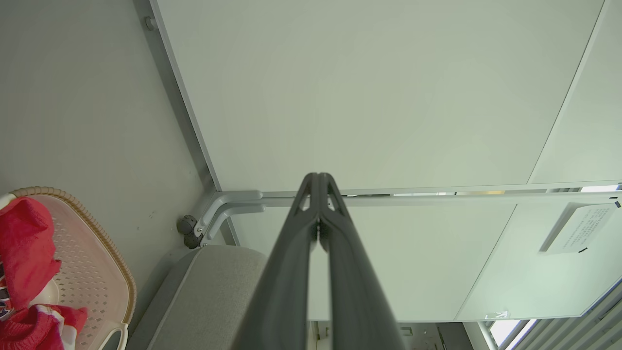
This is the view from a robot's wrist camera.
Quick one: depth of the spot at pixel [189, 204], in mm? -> It's roughly 833 mm from the lens.
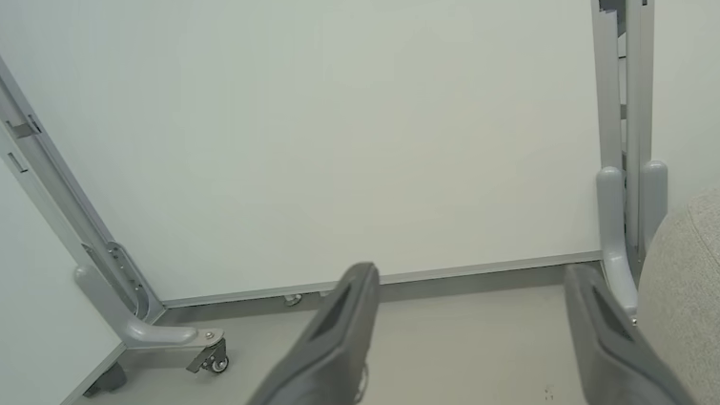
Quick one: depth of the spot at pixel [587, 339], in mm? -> It's roughly 82 mm from the lens.
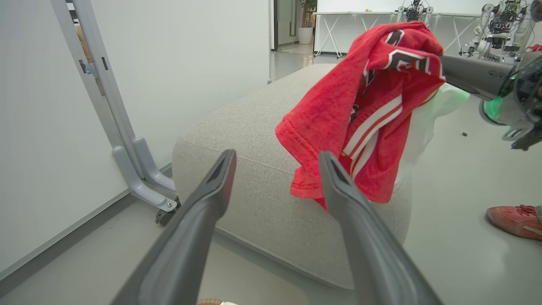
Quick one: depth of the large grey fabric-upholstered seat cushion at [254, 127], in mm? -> It's roughly 476 mm from the lens.
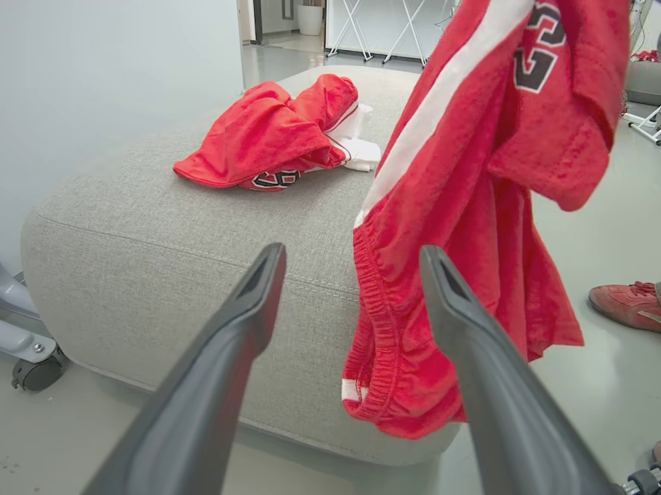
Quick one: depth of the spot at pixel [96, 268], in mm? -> It's roughly 341 mm from the lens.
